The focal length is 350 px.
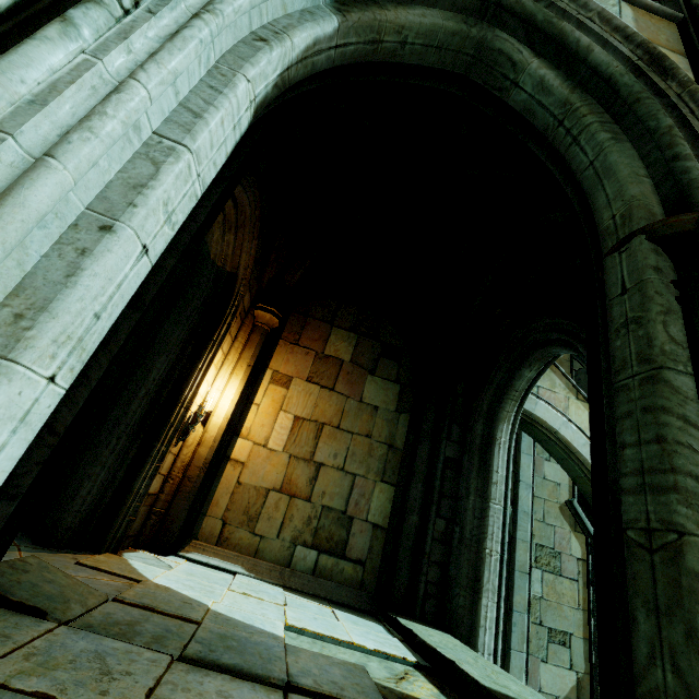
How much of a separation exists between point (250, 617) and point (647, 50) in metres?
5.92

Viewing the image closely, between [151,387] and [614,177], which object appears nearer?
[614,177]

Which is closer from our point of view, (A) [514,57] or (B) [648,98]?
(B) [648,98]

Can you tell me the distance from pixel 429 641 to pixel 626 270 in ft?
15.6

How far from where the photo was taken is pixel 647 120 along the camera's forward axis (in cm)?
226

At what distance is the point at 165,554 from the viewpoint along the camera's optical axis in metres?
5.32

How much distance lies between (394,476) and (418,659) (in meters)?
3.06

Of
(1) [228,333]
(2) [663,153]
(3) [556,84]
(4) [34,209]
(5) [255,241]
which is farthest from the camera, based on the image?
(1) [228,333]

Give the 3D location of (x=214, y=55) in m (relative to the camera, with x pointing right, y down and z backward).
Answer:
(-0.72, -1.57, -1.86)

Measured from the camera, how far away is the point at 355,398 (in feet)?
24.6

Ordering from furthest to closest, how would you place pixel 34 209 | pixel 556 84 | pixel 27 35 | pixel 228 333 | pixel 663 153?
pixel 228 333 → pixel 556 84 → pixel 663 153 → pixel 27 35 → pixel 34 209

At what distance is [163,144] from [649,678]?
290 centimetres

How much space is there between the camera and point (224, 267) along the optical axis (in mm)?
5887

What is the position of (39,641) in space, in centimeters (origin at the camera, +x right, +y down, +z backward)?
(-185, 175, -209)

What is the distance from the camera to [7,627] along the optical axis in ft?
7.01

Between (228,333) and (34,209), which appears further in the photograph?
(228,333)

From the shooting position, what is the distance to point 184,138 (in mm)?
1622

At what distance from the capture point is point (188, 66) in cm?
164

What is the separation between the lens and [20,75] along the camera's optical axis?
1.21m

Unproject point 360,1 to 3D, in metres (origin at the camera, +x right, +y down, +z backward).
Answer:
(0.08, -2.46, -2.47)

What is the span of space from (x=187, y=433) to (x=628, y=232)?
635 centimetres

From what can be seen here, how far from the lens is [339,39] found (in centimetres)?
243

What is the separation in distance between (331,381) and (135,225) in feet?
20.6
